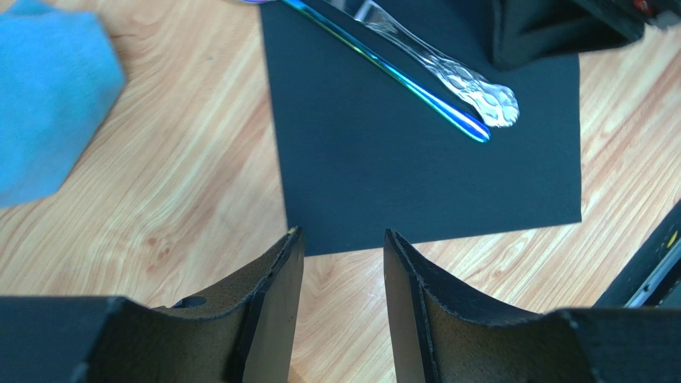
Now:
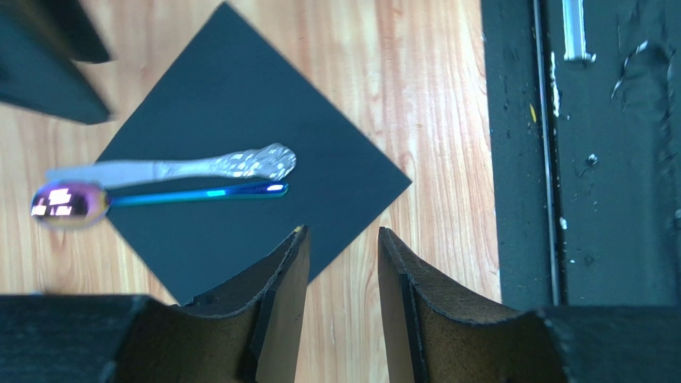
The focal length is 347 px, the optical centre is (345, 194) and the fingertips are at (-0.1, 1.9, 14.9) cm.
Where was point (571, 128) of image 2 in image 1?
out of view
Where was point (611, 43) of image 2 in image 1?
out of view
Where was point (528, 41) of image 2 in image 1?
out of view
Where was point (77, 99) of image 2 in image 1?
out of view
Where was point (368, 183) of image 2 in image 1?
[550, 191]
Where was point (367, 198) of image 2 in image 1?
[539, 205]
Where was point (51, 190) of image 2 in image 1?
out of view
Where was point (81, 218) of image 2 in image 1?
out of view
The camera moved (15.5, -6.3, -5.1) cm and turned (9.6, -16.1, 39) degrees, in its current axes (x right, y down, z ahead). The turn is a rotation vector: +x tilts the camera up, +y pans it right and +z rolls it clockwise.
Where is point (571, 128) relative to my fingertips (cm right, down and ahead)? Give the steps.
Match in image 1: out of view, so can't triangulate
Depth ≈ 21.7 cm
Right of the camera ≈ 14.3 cm
Down from the camera ≈ -4.2 cm
From the fingertips = (right, down, depth) - fingertips = (14.3, -4.2, 21.7) - (-0.1, 1.9, 14.9) = (14.4, -6.1, 6.8) cm
If I closed now, would that point be between the fingertips? no
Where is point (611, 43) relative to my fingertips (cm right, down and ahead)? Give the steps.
Match in image 1: out of view, so can't triangulate
Depth ≈ 21.1 cm
Right of the camera ≈ 16.4 cm
Down from the camera ≈ -9.4 cm
From the fingertips = (right, down, depth) - fingertips = (16.4, -9.4, 21.1) - (-0.1, 1.9, 14.9) = (16.5, -11.3, 6.2) cm
If I closed now, would that point be between the fingertips? no
